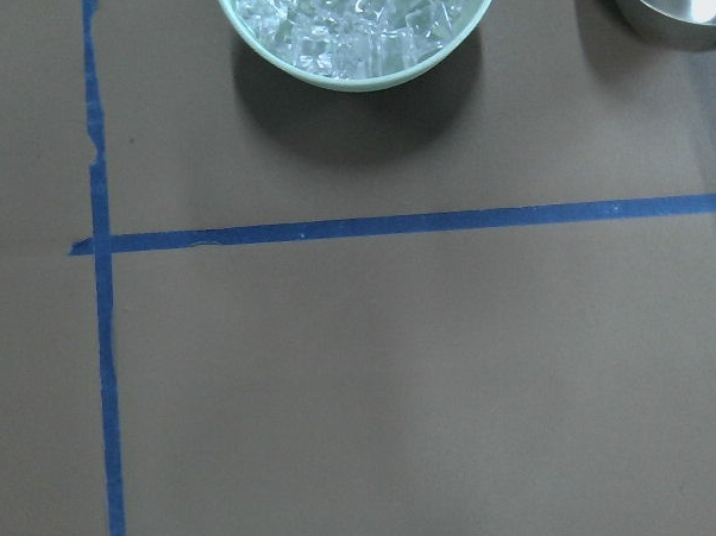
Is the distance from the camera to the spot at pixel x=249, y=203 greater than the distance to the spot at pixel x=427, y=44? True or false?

true

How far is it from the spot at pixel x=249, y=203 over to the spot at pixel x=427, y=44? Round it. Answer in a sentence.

The segment joining the spot at pixel x=249, y=203 and the spot at pixel x=427, y=44 has a length of 13 centimeters.

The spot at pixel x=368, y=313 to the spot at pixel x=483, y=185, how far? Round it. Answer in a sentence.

A string stretched from the spot at pixel x=368, y=313 to the spot at pixel x=483, y=185 would measure 9 centimeters.

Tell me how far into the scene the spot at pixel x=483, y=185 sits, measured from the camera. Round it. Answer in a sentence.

The scene depth at the spot at pixel x=483, y=185 is 30 centimeters.

